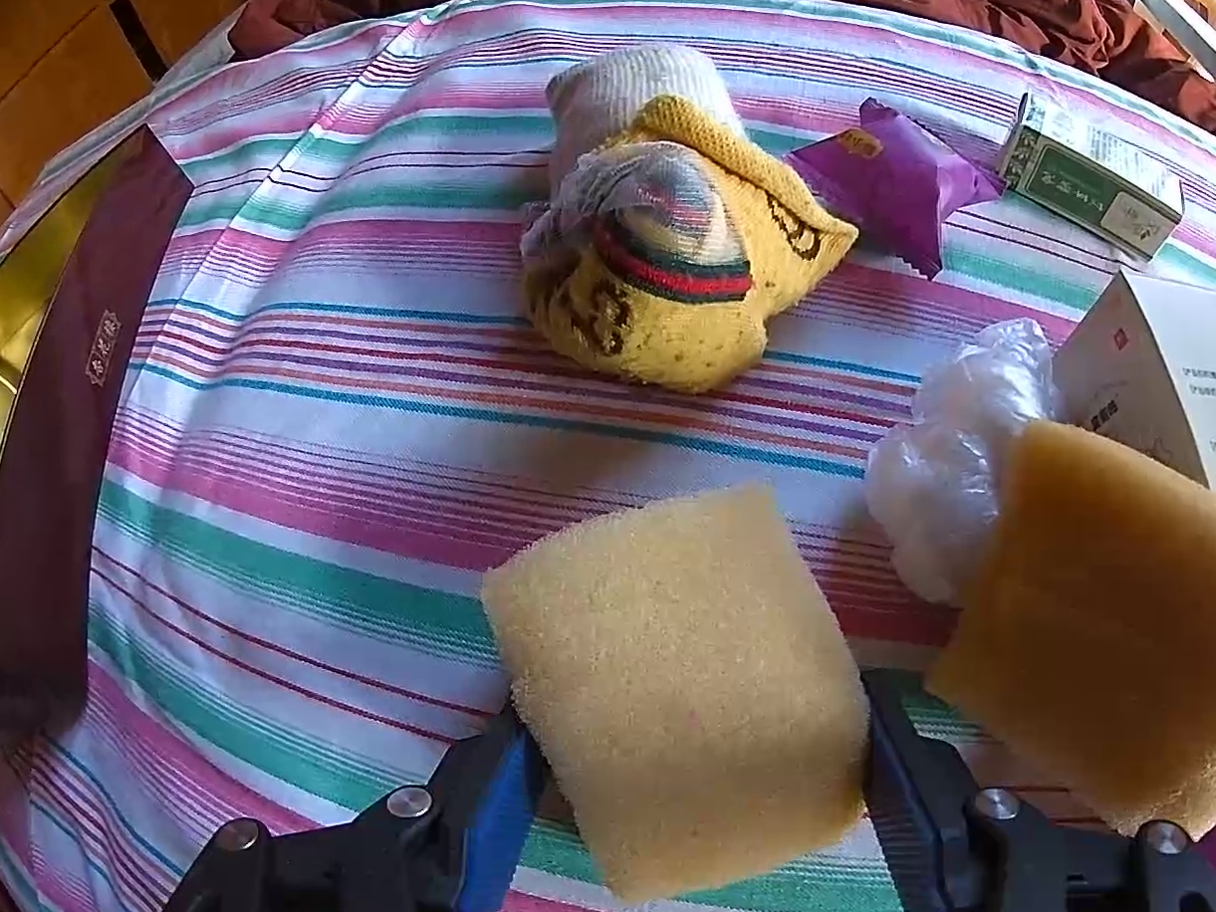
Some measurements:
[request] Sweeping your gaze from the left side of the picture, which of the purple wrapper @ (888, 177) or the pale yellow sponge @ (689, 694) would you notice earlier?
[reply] the pale yellow sponge
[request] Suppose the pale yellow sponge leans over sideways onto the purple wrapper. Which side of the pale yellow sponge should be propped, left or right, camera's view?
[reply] right
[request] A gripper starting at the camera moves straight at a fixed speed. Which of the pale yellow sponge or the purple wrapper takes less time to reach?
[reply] the pale yellow sponge
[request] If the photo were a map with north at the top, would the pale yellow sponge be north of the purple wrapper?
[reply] no
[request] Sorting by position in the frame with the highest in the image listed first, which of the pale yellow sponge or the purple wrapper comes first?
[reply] the purple wrapper
